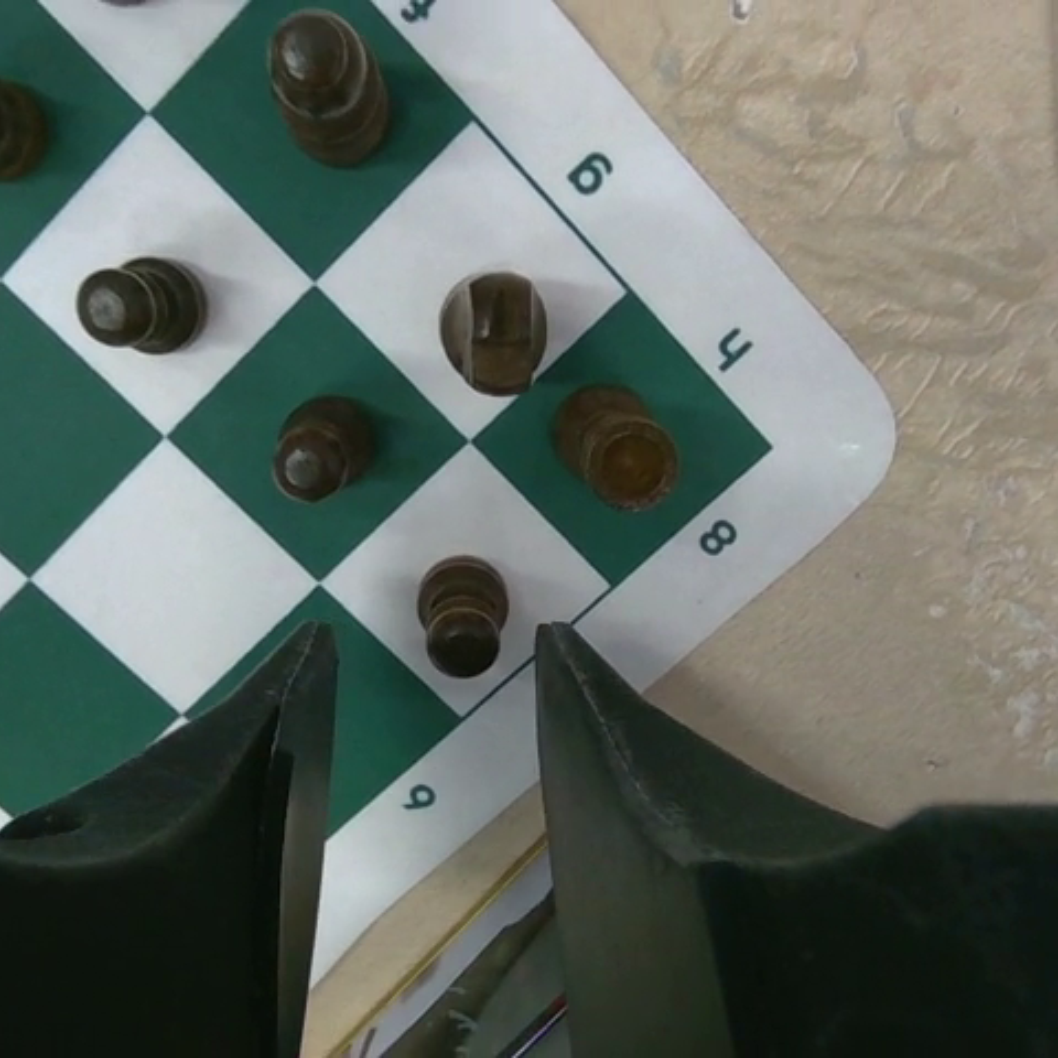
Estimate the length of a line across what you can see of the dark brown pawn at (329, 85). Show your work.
Actual size ≈ 1.3 cm
Edges: (280, 112), (373, 62)
Apparent size = √((373 - 280)² + (112 - 62)²) = 106 px
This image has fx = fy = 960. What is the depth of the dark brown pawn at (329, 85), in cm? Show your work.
Distance = focal length · actual size / apparent size = 960 · 1.3 / 106 = 11.8 cm
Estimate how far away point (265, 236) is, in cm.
15.7
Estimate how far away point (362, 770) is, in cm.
18.1
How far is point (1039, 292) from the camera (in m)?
0.161
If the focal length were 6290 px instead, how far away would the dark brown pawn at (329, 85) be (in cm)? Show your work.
Distance = focal length · actual size / apparent size = 6290 · 1.3 / 106 = 77.1 cm
